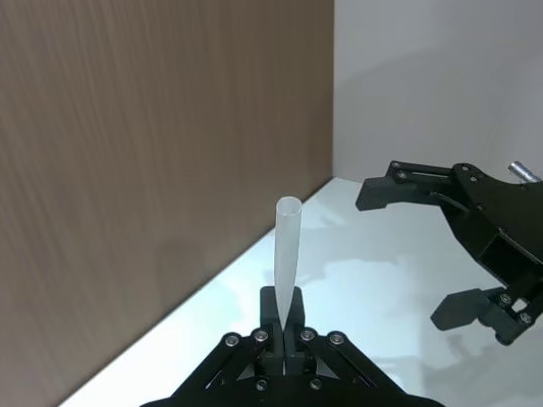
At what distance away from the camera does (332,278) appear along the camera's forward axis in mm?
572

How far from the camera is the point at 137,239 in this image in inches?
18.38

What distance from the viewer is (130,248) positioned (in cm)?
46.3

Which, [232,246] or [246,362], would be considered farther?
[232,246]

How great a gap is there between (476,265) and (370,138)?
0.269m

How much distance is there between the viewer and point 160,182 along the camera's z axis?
1.548ft

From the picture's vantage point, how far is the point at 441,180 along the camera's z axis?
233mm

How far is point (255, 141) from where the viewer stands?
606 millimetres

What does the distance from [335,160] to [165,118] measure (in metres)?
0.419

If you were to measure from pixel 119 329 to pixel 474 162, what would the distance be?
1.850 feet

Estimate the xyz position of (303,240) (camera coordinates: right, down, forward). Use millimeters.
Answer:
(51, 60, 652)

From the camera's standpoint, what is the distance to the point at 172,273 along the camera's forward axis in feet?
1.773

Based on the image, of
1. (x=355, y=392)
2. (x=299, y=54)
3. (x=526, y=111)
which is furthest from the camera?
(x=299, y=54)

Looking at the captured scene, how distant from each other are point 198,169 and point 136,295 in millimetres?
177

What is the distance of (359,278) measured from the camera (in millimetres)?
572

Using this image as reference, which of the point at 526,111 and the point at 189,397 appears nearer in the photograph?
the point at 189,397

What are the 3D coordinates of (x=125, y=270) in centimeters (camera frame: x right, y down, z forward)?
(-17.1, 7.8, 46.5)

